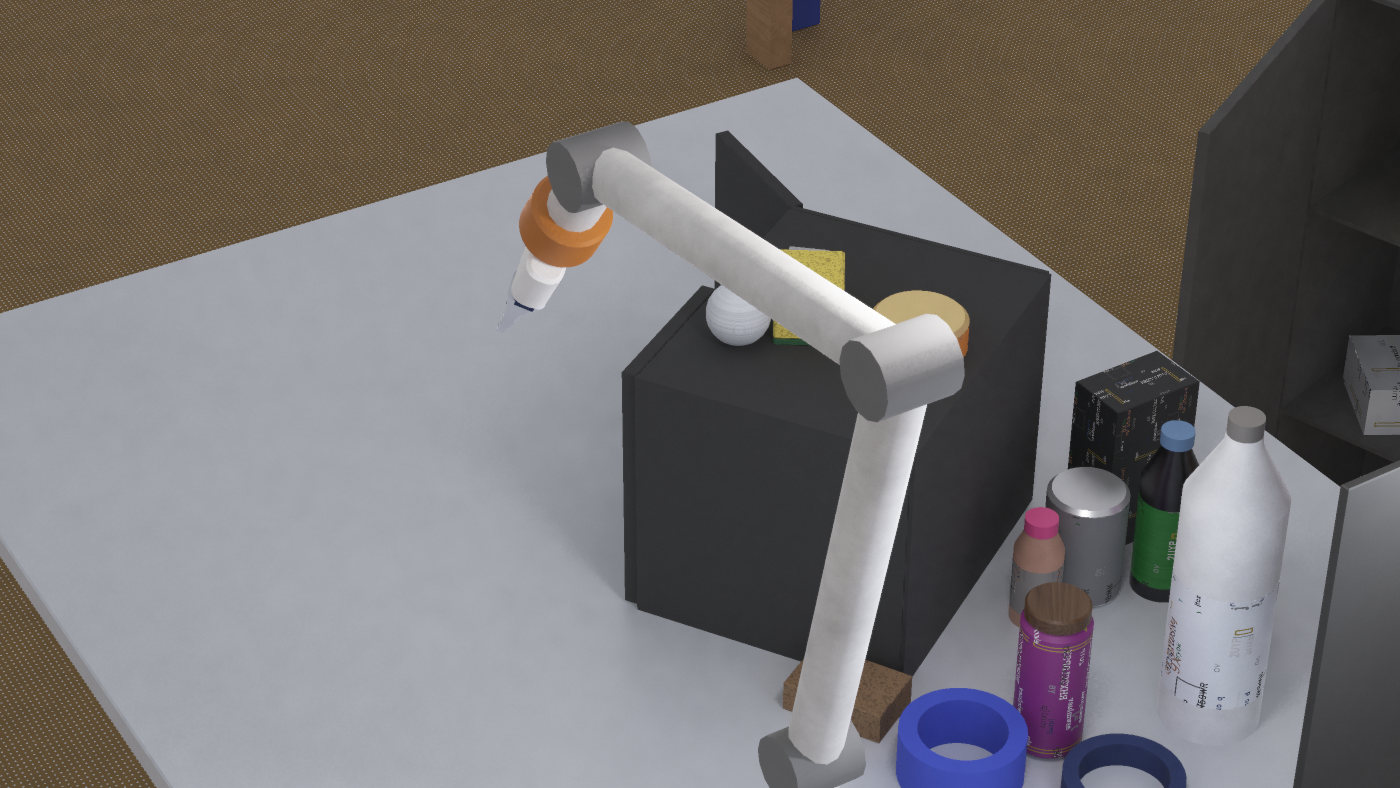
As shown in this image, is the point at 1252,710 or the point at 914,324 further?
the point at 1252,710

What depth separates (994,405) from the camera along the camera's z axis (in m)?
2.584

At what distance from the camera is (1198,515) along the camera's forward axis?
2380 millimetres

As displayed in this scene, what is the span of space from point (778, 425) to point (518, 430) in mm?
484

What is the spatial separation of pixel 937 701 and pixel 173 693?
2.169 feet

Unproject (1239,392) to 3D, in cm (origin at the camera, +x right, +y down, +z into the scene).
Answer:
(68.7, -0.2, 374.1)

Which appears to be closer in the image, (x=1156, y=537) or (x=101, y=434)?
(x=1156, y=537)

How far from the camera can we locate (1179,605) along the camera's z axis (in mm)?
2443

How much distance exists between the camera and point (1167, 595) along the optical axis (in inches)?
104.44

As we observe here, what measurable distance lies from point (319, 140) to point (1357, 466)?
1.955 m

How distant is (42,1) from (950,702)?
3618 millimetres

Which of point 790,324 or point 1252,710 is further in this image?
point 1252,710

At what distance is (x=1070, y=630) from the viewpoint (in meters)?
2.401

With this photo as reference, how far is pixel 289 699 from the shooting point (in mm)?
2543

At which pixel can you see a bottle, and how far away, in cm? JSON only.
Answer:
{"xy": [1035, 558], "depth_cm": 257.9}

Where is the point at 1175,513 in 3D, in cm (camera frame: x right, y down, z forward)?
(42.1, 10.6, 260.0)

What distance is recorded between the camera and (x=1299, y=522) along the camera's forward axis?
2.757 m

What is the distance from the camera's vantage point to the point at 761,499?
2509mm
